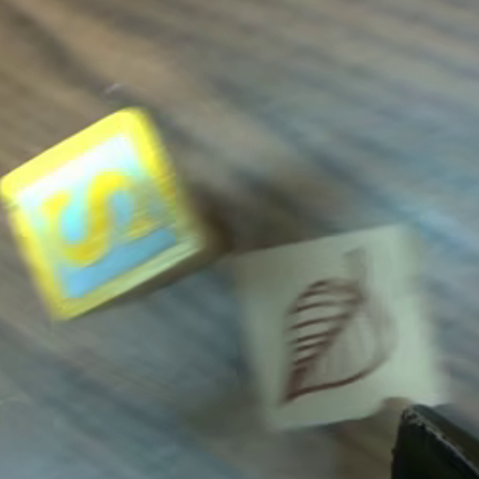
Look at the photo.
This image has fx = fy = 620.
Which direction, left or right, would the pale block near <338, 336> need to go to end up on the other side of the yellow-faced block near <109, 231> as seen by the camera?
left

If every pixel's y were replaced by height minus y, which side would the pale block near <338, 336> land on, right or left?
right

